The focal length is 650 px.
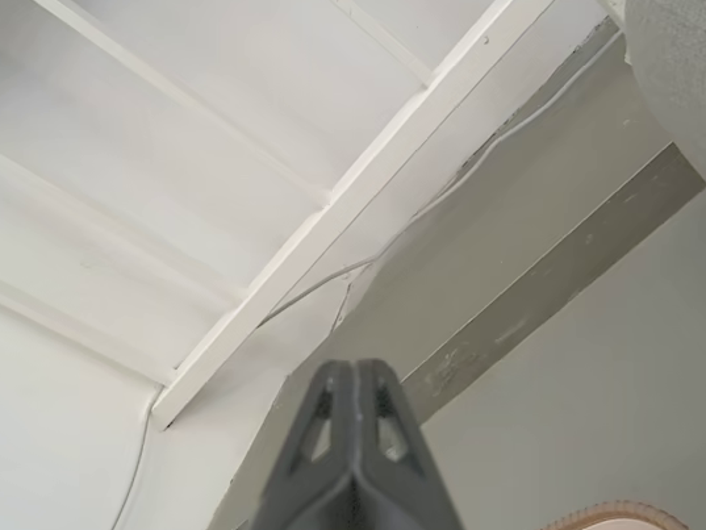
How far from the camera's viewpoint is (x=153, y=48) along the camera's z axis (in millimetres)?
943

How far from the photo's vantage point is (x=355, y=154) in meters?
1.039

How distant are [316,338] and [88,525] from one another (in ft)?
1.561

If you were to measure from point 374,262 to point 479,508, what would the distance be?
1.648ft

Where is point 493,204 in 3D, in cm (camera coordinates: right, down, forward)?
(18.9, -7.9, 87.3)

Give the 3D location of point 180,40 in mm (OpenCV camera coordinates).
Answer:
(-246, -321, 943)

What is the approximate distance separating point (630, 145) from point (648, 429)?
0.309 meters

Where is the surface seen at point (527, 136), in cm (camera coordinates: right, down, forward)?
(23.9, -17.4, 90.2)

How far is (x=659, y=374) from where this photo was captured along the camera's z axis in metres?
0.602

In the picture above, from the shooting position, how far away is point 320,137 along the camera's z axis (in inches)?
40.56

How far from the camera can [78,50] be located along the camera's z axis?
0.923 metres

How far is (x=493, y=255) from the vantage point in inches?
31.74

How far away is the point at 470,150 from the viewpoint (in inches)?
40.07

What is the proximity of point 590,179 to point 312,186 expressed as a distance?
326mm

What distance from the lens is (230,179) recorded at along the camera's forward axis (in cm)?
103.5

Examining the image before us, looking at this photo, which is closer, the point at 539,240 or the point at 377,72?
the point at 539,240

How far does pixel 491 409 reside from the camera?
75.2 centimetres

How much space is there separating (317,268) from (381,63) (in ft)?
1.097

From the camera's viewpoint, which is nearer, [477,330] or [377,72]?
[477,330]

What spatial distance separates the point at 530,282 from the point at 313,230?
11.03 inches
